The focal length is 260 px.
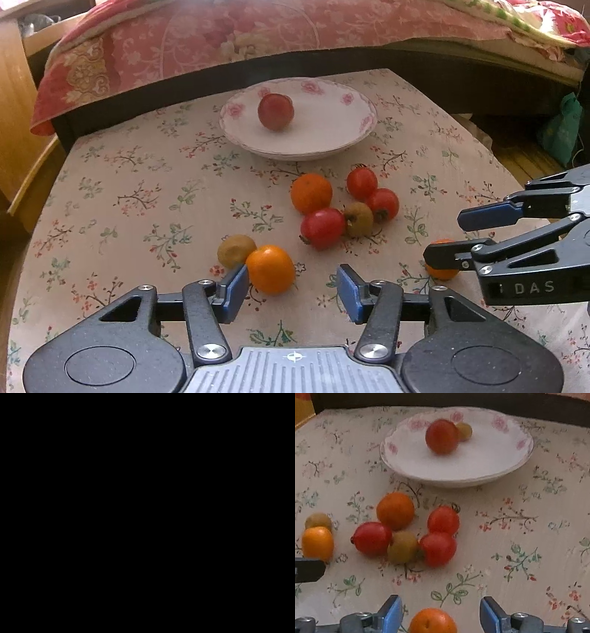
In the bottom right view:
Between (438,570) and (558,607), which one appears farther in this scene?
(438,570)

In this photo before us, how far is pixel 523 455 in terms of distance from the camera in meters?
0.280

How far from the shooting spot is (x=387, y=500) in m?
0.245

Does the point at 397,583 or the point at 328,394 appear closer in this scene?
the point at 397,583

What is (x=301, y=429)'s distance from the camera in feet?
1.503

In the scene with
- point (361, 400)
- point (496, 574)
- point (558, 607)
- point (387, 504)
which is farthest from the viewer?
point (361, 400)

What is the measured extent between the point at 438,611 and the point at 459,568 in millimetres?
56

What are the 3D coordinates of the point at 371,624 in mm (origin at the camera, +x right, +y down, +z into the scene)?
(-28, 43, 94)

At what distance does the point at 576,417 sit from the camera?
360 mm

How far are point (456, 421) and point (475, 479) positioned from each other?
0.542 feet

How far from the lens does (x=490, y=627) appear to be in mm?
104

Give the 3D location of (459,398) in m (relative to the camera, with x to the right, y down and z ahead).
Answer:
(0.030, -0.194, 0.417)

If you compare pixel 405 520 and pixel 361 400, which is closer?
pixel 405 520

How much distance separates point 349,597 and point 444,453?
19.9 cm

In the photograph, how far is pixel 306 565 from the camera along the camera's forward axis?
168 millimetres

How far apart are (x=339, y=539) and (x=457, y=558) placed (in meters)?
0.119

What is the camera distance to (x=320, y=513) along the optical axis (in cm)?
24.8

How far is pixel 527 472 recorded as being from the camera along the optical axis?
0.303 m

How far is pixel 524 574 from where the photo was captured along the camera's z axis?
0.676 feet

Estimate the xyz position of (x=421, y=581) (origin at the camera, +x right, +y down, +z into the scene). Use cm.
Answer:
(-1.7, 5.6, 21.0)

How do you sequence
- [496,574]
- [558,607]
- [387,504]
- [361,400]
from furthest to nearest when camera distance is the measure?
[361,400] → [387,504] → [496,574] → [558,607]

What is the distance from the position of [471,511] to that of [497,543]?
0.048 metres

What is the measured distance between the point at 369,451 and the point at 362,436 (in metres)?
0.057
